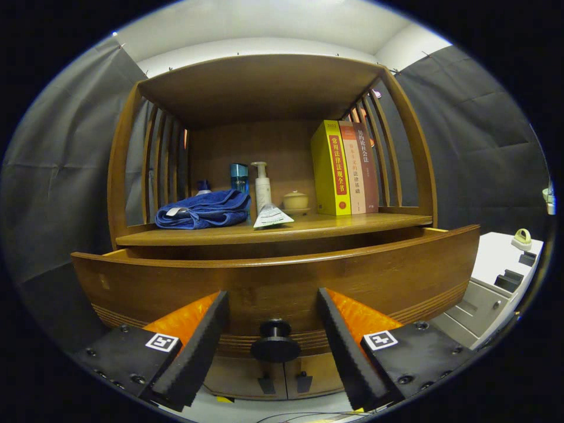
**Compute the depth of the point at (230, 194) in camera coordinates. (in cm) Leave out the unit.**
42.5

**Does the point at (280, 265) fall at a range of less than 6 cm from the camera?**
No.

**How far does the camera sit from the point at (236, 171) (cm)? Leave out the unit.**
54.6

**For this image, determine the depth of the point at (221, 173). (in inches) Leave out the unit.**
24.4

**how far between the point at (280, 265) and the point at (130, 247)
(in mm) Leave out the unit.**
286

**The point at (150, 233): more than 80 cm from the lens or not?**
No.

